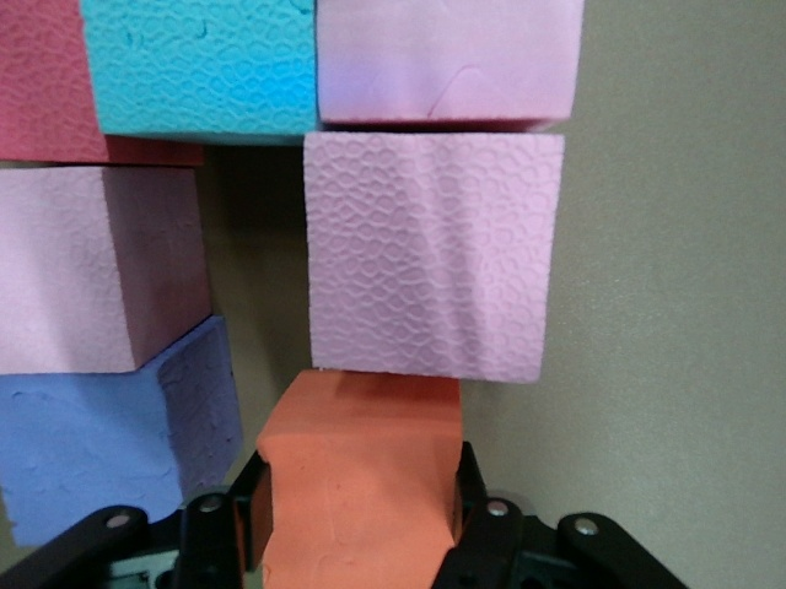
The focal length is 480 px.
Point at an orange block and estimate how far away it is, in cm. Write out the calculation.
Position in the image: (361, 448)
Opposite edges: (273, 479), (455, 479)
Size in pixels = 455 - 273 = 182 px
True size ≈ 5.3 cm
Distance from the camera = focal length × true size / size in pixels = 480 × 5.3 / 182 = 14.0 cm
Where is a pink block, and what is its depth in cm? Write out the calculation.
Position in the image: (432, 223)
Opposite edges: (432, 374), (434, 133)
Size in pixels = √((434 - 432)² + (374 - 133)²) = 241 px
True size ≈ 5.8 cm
Distance from the camera = focal length × true size / size in pixels = 480 × 5.8 / 241 = 11.6 cm
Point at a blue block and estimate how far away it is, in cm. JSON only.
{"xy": [192, 70], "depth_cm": 11.4}
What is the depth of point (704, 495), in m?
0.183
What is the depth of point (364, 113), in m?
0.112
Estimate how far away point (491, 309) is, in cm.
11.5
